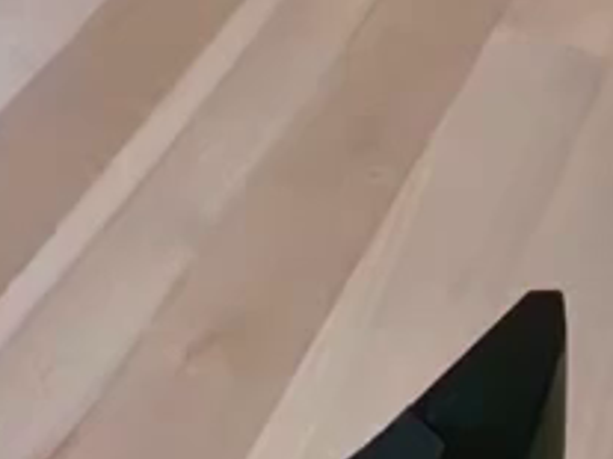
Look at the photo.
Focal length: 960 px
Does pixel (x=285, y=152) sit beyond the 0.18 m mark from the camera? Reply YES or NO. YES
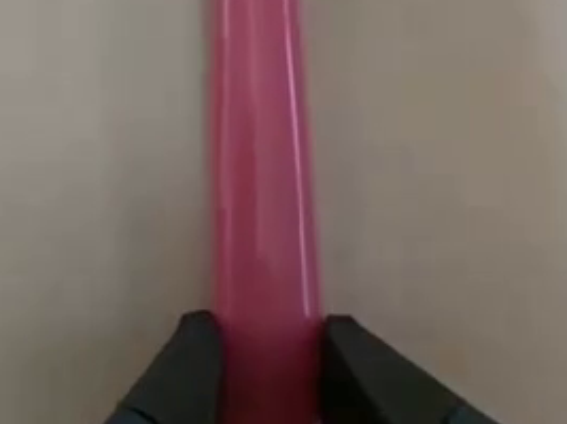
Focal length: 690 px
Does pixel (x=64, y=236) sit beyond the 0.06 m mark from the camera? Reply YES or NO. YES
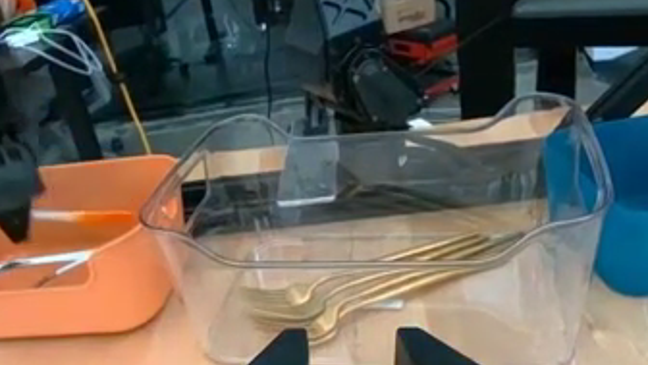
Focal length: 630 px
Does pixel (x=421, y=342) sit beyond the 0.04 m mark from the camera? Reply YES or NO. YES
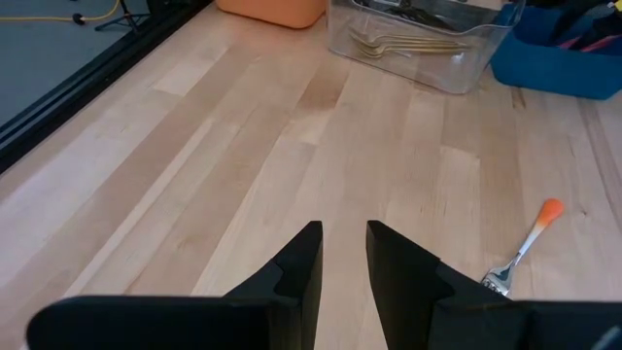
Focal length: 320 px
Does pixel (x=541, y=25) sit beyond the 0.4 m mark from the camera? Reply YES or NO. YES
